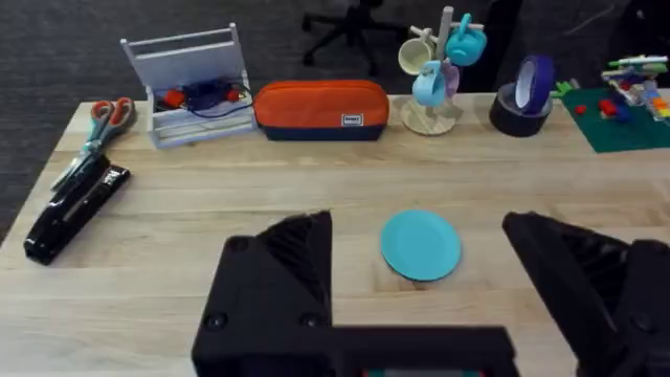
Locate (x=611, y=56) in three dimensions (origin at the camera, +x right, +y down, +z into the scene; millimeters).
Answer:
(1486, -723, 2022)

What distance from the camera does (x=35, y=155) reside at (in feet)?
5.805

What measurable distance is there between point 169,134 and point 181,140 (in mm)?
28

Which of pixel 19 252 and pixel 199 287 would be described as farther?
pixel 19 252

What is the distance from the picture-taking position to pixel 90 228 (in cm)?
58.5

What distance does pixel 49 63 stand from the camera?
2.220 meters

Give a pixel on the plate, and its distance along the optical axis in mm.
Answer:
(420, 244), 556 mm

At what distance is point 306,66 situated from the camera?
81.78 inches

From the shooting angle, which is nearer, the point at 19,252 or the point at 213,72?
the point at 19,252

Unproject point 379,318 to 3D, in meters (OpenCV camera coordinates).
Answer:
(0.062, 0.165, 0.499)

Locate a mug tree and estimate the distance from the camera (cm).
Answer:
(434, 72), 59.7 cm

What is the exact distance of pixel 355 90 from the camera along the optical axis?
24.82 inches

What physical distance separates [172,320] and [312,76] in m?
1.711

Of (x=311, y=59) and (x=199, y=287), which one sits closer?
(x=199, y=287)

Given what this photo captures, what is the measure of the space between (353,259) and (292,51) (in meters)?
1.863

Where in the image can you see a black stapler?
(76, 209)

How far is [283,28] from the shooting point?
7.578 ft

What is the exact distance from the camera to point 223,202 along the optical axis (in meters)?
0.610

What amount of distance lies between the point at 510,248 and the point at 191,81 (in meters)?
0.619

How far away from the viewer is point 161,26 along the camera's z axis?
2.395 m
